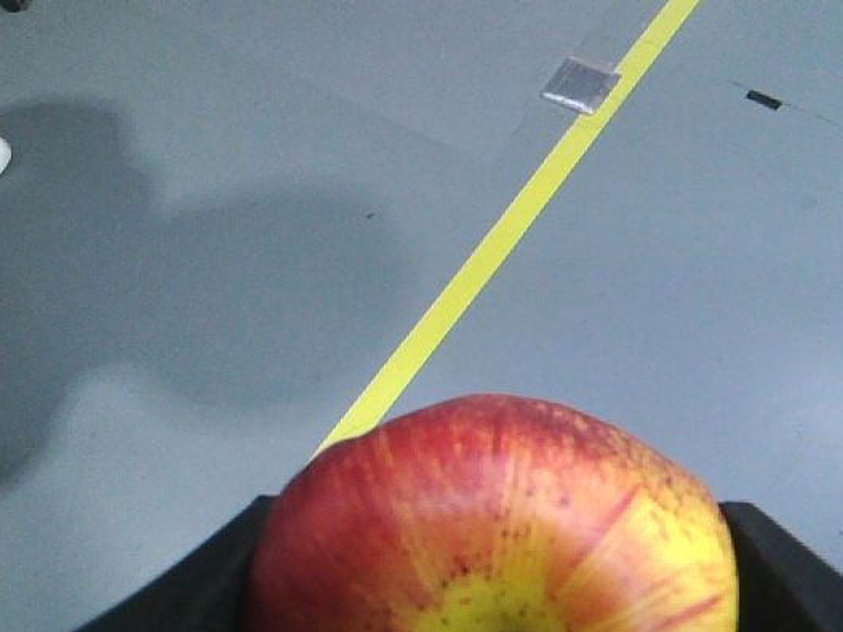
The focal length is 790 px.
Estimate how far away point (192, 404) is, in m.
1.28
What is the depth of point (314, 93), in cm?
158.5
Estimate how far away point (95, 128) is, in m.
1.59
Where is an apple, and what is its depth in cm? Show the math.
Location: (490, 584)
Endpoints: (248, 581), (735, 581)
Size in pixels = 735 - 248 = 487 px
True size ≈ 6.1 cm
Distance from the camera = focal length * true size / size in pixels = 790 * 6.1 / 487 = 9.9 cm
